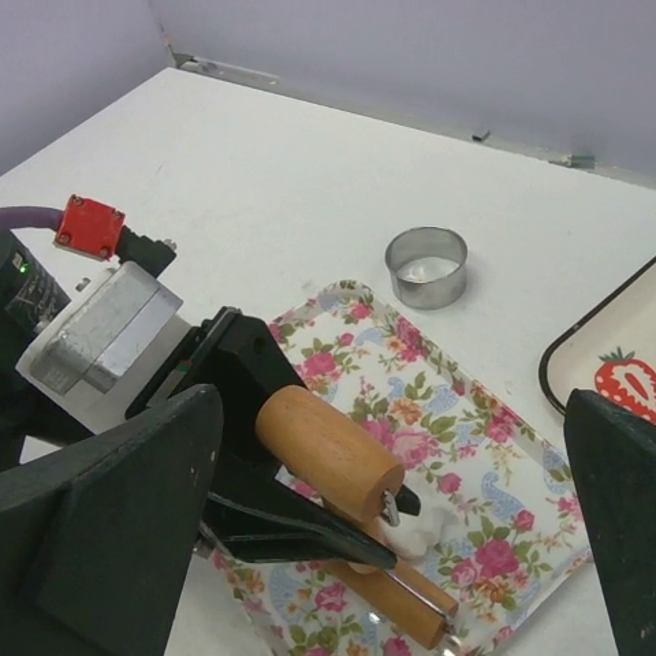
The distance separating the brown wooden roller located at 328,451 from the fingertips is 8.8 cm.
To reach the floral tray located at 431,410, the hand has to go right.
